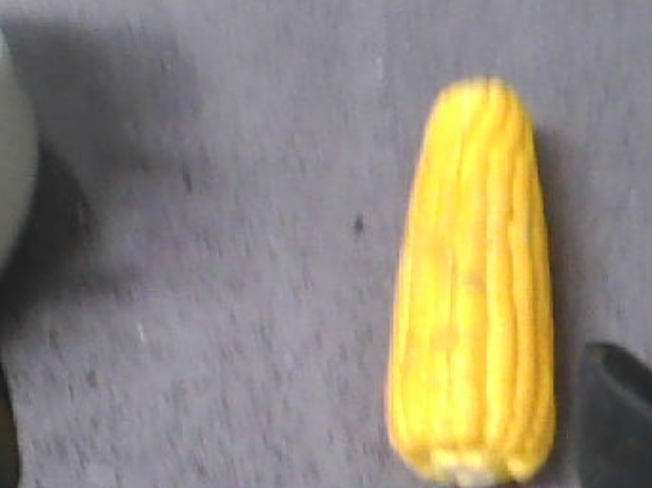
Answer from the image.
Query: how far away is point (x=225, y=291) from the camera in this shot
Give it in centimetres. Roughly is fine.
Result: 37
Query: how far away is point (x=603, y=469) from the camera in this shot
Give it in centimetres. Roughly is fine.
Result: 9
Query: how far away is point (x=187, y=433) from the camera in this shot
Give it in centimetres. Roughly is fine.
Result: 34
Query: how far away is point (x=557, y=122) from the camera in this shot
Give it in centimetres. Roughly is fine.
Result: 40
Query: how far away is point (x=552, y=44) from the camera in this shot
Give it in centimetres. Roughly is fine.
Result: 43
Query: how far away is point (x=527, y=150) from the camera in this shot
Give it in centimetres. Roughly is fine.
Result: 34
